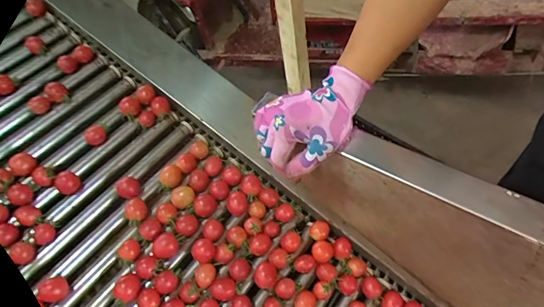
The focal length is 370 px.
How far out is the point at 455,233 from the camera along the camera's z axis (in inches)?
14.87

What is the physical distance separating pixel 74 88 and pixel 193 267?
34.5 centimetres

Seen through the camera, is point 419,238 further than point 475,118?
No

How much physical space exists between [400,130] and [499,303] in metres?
1.09

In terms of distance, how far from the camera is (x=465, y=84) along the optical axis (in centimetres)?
153.9

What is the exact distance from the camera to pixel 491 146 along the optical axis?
4.266 feet

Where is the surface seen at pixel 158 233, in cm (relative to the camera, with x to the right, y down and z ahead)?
(-15.1, 10.7, 48.7)

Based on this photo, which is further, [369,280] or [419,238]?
[369,280]

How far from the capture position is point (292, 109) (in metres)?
0.41

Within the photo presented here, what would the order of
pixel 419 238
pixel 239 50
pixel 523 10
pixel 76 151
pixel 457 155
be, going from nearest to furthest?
pixel 419 238 → pixel 76 151 → pixel 523 10 → pixel 457 155 → pixel 239 50

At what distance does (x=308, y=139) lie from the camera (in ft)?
1.31

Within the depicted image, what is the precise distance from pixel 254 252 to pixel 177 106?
0.868 ft

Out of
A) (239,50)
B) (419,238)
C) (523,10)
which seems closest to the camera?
(419,238)

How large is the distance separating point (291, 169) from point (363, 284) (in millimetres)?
222

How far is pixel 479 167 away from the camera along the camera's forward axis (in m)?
1.24

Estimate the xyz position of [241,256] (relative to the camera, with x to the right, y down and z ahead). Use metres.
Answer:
(-0.042, 0.142, 0.507)

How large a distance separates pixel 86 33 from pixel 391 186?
1.859 feet

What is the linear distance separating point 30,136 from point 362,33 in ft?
1.59

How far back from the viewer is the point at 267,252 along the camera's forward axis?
50.9 centimetres

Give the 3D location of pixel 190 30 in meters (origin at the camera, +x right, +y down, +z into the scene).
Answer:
(-0.340, -0.512, 1.523)

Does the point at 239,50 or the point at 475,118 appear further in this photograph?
the point at 239,50

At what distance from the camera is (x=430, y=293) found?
49.6 centimetres

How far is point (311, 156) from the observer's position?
1.286ft
